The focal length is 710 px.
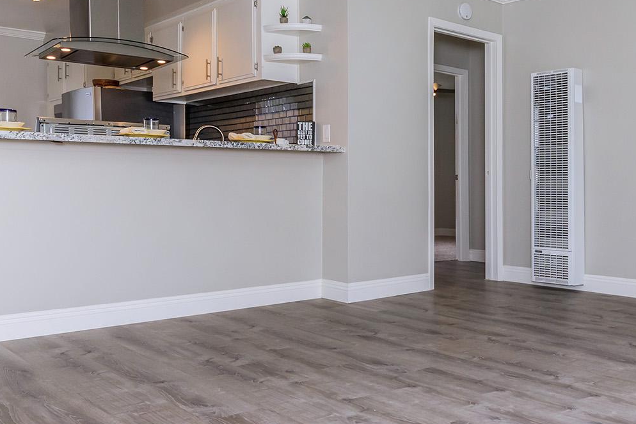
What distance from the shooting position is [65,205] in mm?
4473

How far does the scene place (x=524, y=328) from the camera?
13.4 feet

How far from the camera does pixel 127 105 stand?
7.73 metres

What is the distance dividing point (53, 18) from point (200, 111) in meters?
1.71

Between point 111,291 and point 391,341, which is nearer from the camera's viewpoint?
point 391,341

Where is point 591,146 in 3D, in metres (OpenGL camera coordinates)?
(2.18, 0.52, -5.39)

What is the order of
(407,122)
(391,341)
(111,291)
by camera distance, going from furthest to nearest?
(407,122), (111,291), (391,341)

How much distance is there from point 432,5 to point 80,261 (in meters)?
3.19

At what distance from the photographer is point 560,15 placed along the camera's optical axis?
221 inches

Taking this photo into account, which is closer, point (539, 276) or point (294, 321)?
point (294, 321)

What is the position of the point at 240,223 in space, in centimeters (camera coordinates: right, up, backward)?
(-50, -8, -510)

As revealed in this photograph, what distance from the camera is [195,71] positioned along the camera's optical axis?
6.73 meters

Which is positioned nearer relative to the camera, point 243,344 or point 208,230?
point 243,344

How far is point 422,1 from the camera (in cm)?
557

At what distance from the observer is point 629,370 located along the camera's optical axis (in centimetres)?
309

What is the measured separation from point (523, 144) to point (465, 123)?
1.72m

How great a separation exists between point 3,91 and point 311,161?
180 inches

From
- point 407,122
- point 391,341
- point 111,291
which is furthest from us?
point 407,122

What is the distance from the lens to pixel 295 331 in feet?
14.0

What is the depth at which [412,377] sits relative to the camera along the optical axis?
10.3ft

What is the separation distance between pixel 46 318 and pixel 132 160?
3.41 ft

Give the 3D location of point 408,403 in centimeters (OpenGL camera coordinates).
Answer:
(36, -75, -277)

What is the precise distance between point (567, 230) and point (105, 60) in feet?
11.8
